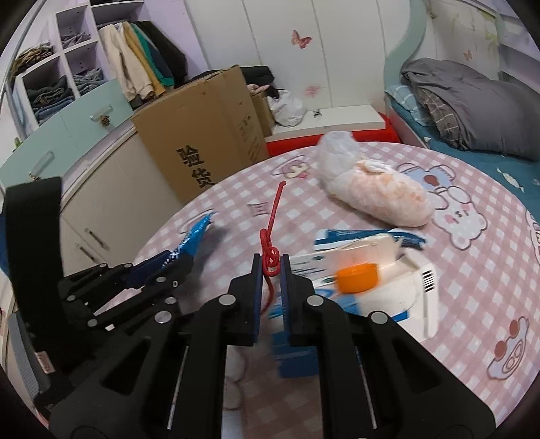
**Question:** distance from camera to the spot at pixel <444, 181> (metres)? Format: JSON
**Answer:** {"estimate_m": 0.181}

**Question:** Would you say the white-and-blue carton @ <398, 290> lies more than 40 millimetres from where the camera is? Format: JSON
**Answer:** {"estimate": true}

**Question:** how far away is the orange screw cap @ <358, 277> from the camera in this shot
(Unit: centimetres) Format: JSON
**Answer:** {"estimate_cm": 11.3}

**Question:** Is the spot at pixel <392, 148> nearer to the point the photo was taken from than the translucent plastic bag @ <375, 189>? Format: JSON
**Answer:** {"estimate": false}

